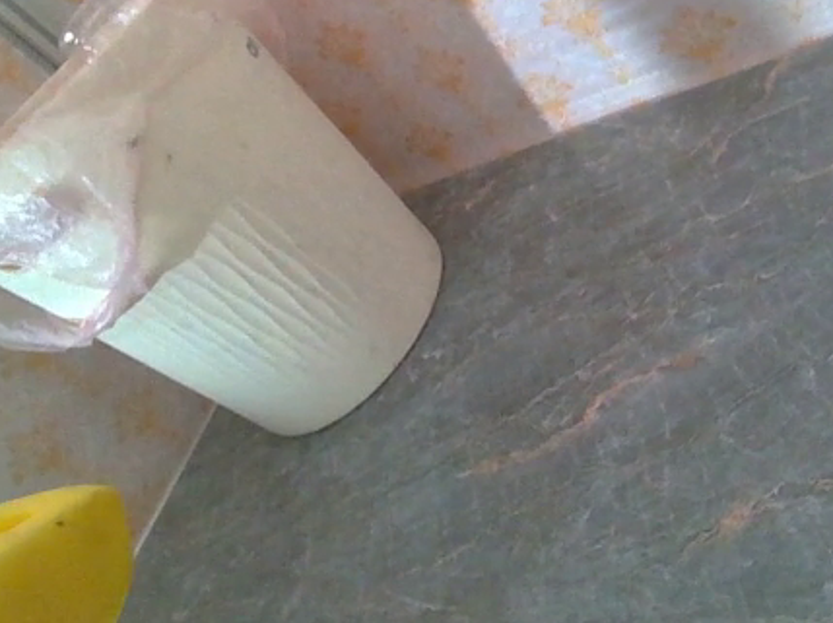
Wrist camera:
**Tell me how far the end effector's fingertips are from the bin near (266, 282). I need it in centimeters.**
44.9 cm.

